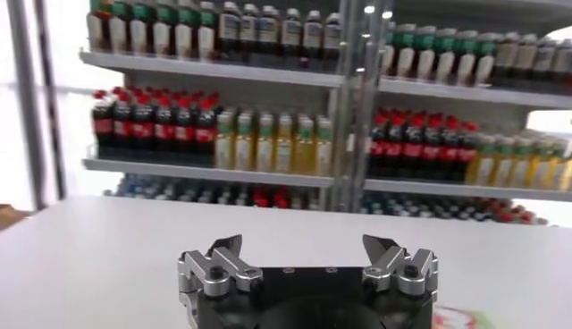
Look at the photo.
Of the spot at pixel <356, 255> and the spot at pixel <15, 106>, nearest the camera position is the spot at pixel <356, 255>.
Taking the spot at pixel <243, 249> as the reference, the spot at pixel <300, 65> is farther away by 22.8 in.
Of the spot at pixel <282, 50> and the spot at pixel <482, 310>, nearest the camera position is the spot at pixel <482, 310>.
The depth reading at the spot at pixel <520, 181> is 44.2 in.
